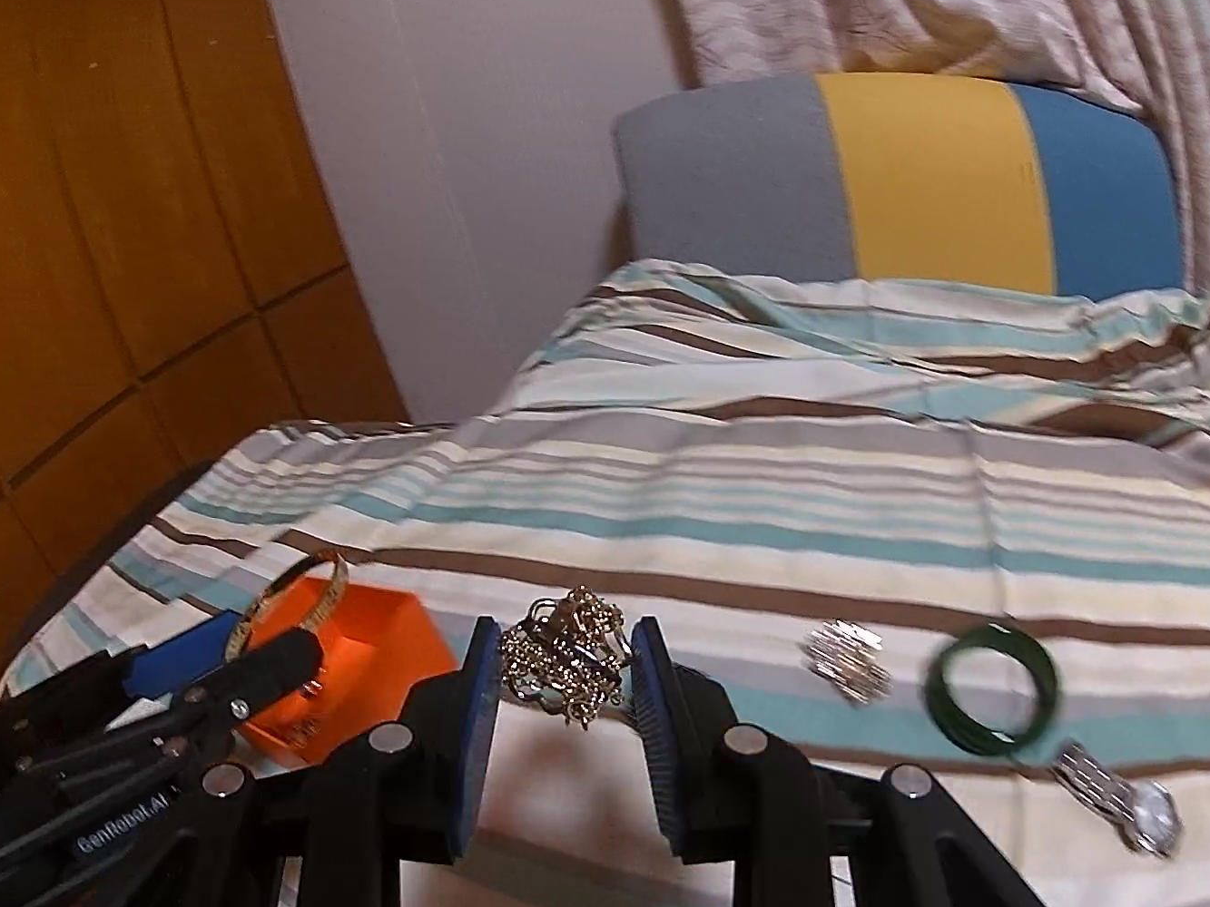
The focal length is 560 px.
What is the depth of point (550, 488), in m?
0.410
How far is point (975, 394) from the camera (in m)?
0.388
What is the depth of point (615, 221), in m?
1.170
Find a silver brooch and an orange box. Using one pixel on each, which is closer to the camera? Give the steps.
Silver brooch: at (563, 659), depth ≈ 12.2 cm
Orange box: at (381, 671), depth ≈ 23.8 cm
Depths: 12.2 < 23.8
Answer: silver brooch
